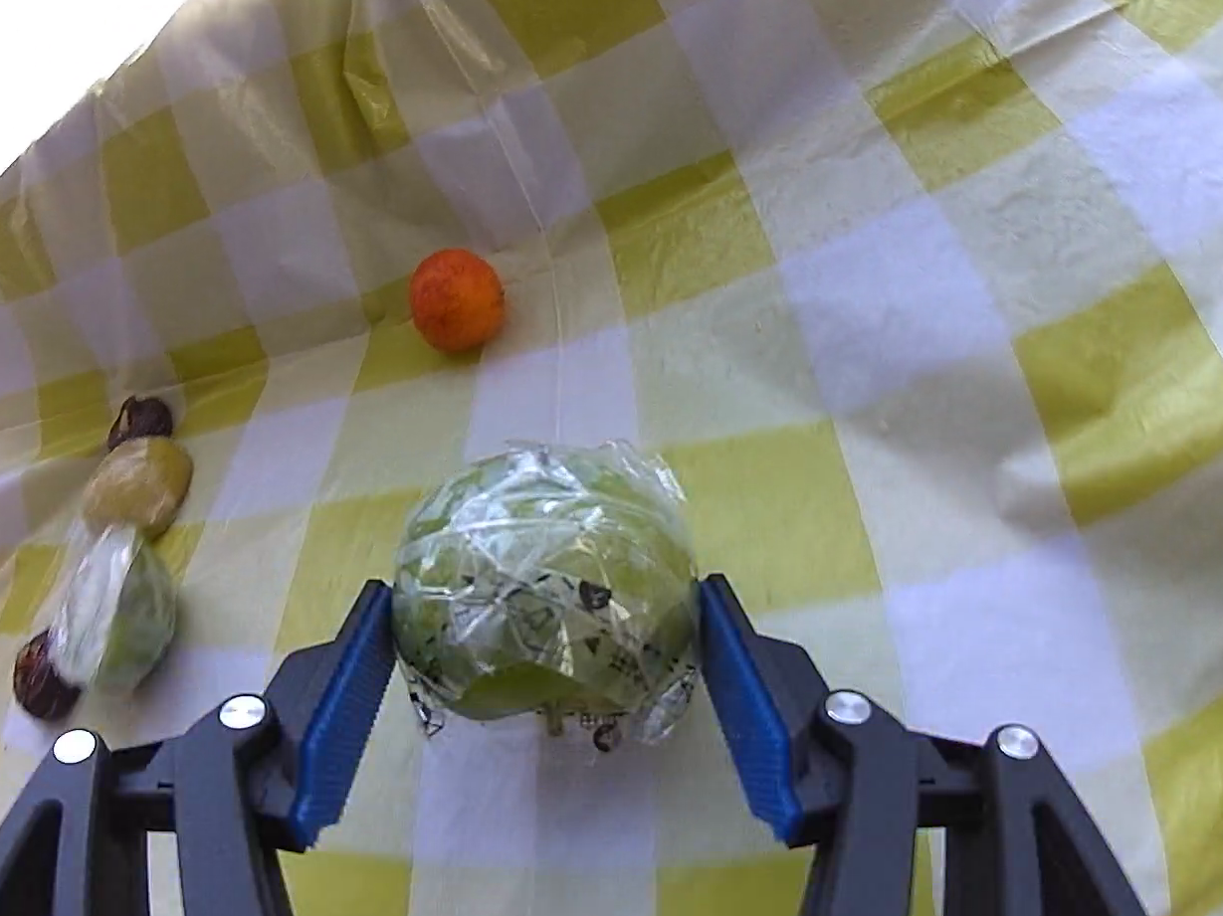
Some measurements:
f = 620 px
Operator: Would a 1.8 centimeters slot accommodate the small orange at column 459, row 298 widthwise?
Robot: No.
